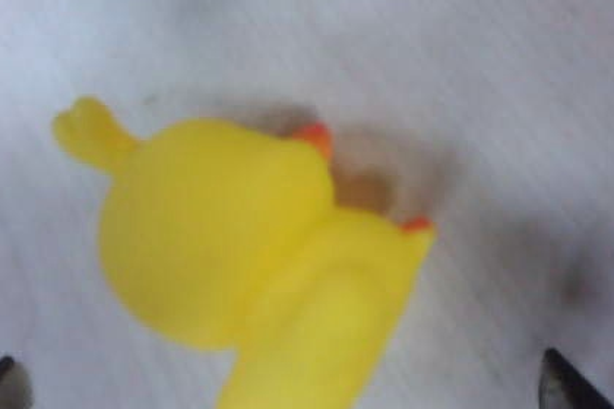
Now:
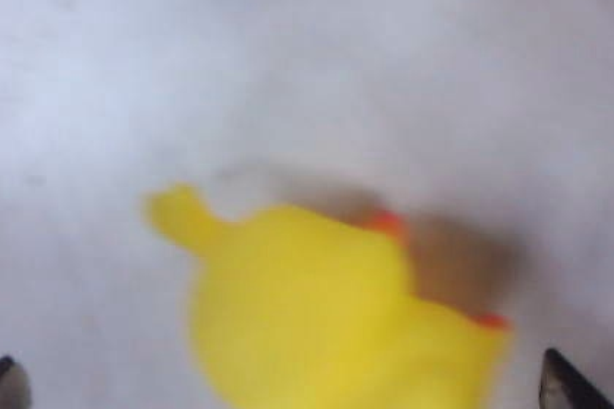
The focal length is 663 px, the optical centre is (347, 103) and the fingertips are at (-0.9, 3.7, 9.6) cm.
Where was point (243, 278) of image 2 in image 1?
[150, 190]
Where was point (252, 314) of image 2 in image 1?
[158, 227]
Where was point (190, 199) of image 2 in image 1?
[100, 113]
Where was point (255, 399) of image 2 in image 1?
[163, 313]
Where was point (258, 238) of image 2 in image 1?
[167, 149]
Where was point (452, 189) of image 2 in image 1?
[389, 107]
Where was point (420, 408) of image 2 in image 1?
[336, 314]
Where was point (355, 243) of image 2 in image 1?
[268, 150]
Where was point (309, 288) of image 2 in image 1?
[218, 197]
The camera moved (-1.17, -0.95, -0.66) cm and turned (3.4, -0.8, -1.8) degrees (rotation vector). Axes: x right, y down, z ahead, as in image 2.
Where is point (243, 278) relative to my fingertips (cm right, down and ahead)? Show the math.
In image 1: (150, 190)
Lens distortion: small
Without the rotation = (150, 190) rotated by (-3.4, 0.8, 1.8) degrees = (155, 224)
Parallax in x = 155 - 243 = -88 px
Pixels from centre = 155 - 347 = -192 px
Depth = (focal length * move right - pixels from centre * move ahead) / parallax = (663 * (-1.17) - (-192) * (-0.66)) / (-88) = (-775.71 - 126.72) / (-88) = -902.43 / (-88) = 10.3 cm
Right of the camera = (x - centre x) * depth / focal length = (243 - 347) * 10.3 / 663 = -1.6 cm
Down from the camera = (y - centre y) * depth / focal length = (278 - 103) * 10.3 / 663 = 2.7 cm
From the fingertips = (right, down, depth) - fingertips = (-1.6, 2.7, 10.3) - (-0.9, 3.7, 9.6) = (-0.7, -1.0, 0.7) cm
Between the fingers? maybe
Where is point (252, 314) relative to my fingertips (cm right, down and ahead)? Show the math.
In image 1: (158, 227)
Lens distortion: small
Without the rotation = (158, 227) rotated by (-3.4, 0.8, 1.8) degrees = (161, 262)
Parallax in x = 161 - 252 = -91 px
Pixels from centre = 161 - 347 = -186 px
Depth = (focal length * move right - pixels from centre * move ahead) / parallax = (663 * (-1.17) - (-186) * (-0.66)) / (-91) = (-775.71 - 122.76) / (-91) = -898.47 / (-91) = 9.9 cm
Right of the camera = (x - centre x) * depth / focal length = (252 - 347) * 9.9 / 663 = -1.4 cm
Down from the camera = (y - centre y) * depth / focal length = (314 - 103) * 9.9 / 663 = 3.2 cm
From the fingertips = (right, down, depth) - fingertips = (-1.4, 3.2, 9.9) - (-0.9, 3.7, 9.6) = (-0.5, -0.5, 0.3) cm
Between the fingers? maybe
